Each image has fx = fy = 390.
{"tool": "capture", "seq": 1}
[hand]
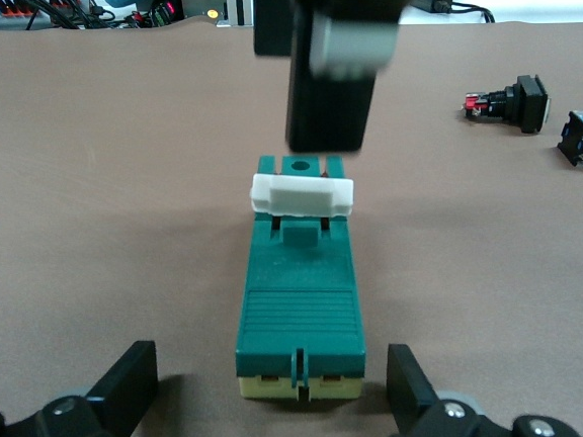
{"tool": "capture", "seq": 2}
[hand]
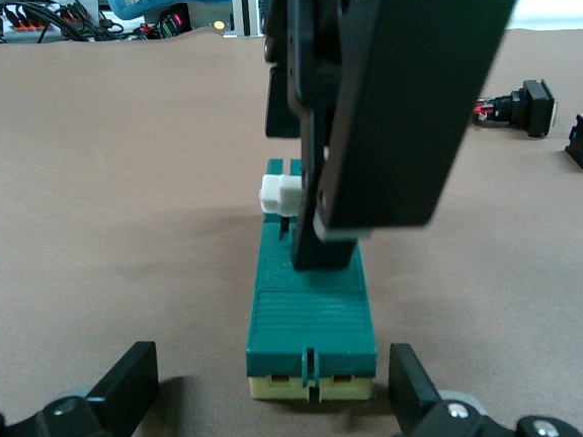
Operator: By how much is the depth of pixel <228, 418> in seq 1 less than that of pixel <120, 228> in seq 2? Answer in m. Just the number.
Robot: 0.093
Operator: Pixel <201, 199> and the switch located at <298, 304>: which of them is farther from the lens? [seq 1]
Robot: pixel <201, 199>
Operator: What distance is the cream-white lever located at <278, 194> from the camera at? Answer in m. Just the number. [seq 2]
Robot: 0.145
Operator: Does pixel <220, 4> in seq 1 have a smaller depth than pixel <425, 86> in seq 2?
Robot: no
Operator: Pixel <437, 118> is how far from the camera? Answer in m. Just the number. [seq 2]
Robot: 0.098
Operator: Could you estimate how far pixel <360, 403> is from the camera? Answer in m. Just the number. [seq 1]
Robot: 0.143
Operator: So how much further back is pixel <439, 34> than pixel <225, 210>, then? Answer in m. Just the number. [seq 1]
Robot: 0.353
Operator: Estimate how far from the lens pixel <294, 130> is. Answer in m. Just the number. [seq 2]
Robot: 0.198
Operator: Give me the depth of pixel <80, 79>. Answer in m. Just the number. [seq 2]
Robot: 0.478
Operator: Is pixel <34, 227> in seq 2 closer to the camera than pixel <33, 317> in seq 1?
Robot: no
